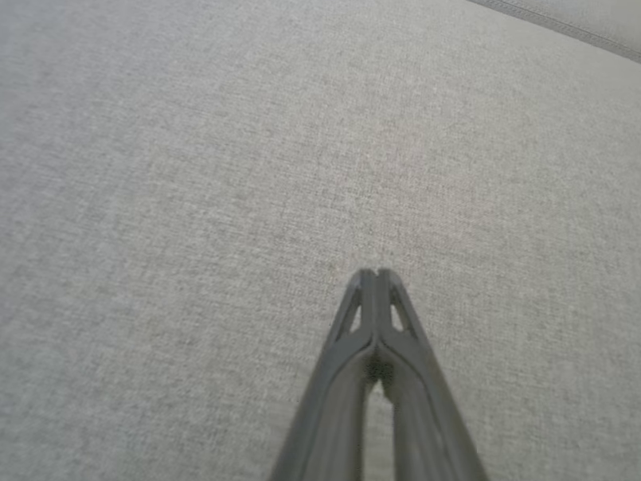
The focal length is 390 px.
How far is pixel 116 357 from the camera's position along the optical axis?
119 millimetres

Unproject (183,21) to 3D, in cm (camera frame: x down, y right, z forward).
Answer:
(-11.7, -7.3, 21.7)

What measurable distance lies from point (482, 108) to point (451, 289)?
0.391 feet

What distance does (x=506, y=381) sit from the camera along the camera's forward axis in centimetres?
12.4

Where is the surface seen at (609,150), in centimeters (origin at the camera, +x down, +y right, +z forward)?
(-5.2, 16.4, 20.0)

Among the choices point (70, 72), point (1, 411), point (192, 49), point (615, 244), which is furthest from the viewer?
point (192, 49)

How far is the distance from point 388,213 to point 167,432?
105mm

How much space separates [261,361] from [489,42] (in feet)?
0.866

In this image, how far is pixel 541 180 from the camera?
178mm

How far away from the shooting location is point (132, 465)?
0.352 feet

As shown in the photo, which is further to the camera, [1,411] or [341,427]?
[1,411]

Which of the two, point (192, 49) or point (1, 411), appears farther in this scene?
point (192, 49)

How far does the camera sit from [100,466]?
10.7 cm

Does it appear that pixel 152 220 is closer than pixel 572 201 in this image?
Yes

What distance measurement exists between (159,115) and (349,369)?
0.475 feet

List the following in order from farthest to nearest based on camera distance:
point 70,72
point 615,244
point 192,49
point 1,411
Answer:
point 192,49 > point 70,72 > point 615,244 > point 1,411

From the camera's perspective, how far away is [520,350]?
130 millimetres

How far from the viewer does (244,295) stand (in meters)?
0.132

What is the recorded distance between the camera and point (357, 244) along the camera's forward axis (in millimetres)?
146

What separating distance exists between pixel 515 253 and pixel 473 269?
0.89 inches

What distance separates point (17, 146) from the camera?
0.155 m

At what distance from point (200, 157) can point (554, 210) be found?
0.511 feet

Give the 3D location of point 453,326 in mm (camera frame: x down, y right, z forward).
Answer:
(31, 47, 132)
